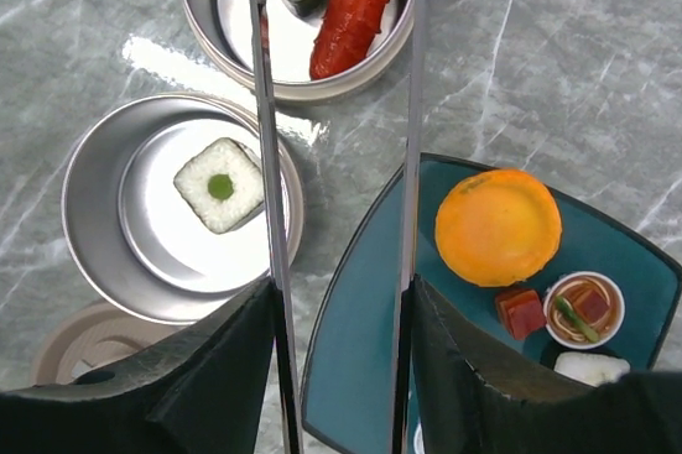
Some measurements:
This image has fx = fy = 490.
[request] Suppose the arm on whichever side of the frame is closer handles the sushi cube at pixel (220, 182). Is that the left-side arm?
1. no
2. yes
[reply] 2. yes
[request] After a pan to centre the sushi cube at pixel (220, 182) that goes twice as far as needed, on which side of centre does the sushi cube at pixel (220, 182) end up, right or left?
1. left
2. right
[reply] 2. right
